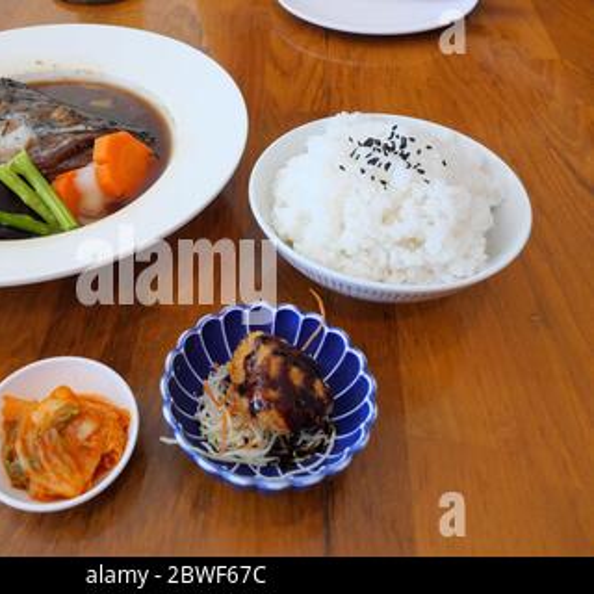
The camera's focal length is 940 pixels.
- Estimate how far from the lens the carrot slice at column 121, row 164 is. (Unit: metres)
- 0.523 m from the camera.
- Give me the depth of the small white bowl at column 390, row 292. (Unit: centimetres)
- Roughly 42.3 cm.
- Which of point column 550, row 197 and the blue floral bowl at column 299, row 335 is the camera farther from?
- Point column 550, row 197 is more distant.
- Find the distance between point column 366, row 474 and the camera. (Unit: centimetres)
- It's roughly 39.9 cm from the lens.
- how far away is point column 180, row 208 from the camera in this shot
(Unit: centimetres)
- Depth: 46.5 cm.
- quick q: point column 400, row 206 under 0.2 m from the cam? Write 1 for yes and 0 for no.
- 0
